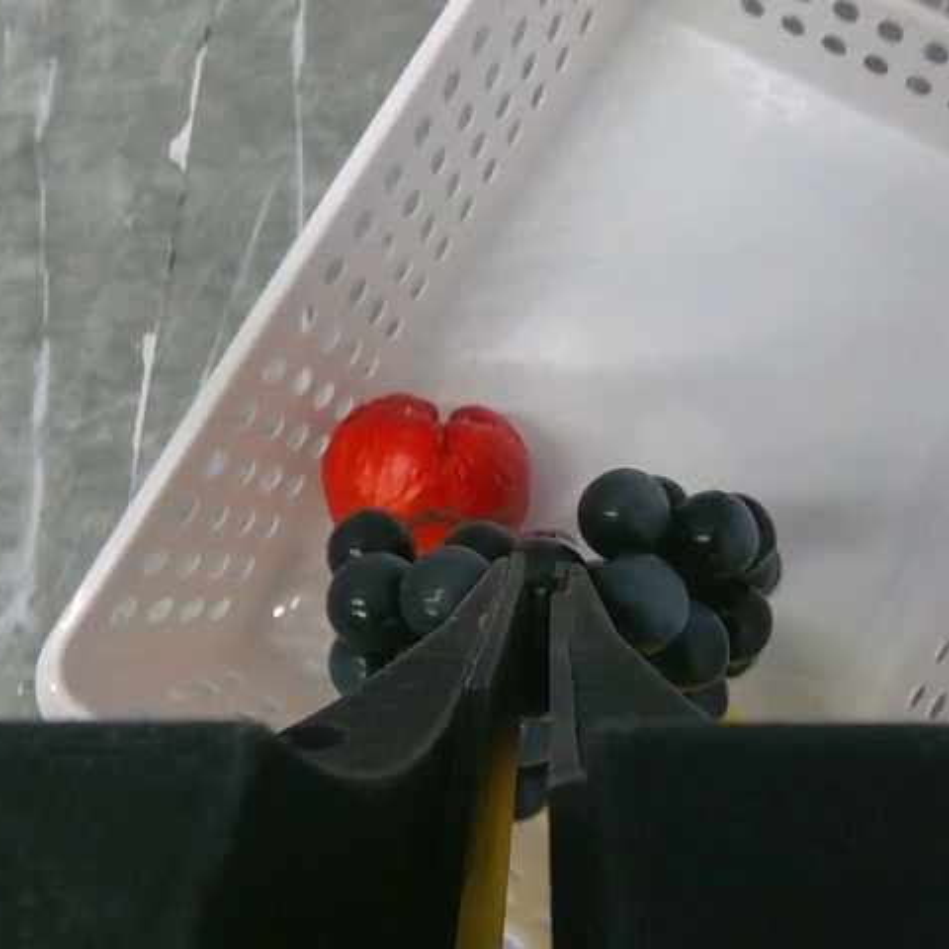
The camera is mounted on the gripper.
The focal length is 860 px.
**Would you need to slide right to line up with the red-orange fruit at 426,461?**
No

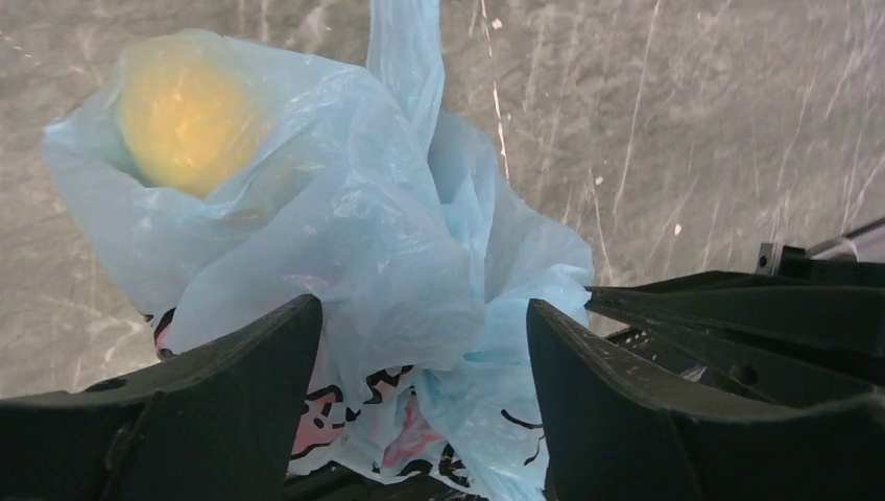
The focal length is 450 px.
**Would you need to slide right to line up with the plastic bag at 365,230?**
No

